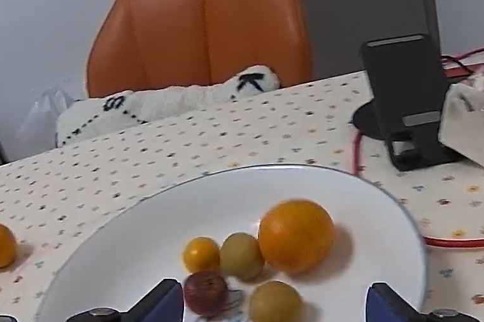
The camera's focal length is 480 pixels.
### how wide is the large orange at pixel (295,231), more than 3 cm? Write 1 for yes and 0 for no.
1

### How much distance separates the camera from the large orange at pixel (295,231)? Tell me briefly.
24.7 cm, roughly.

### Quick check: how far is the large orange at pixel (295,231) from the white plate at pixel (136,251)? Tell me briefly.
It's about 11.0 cm.

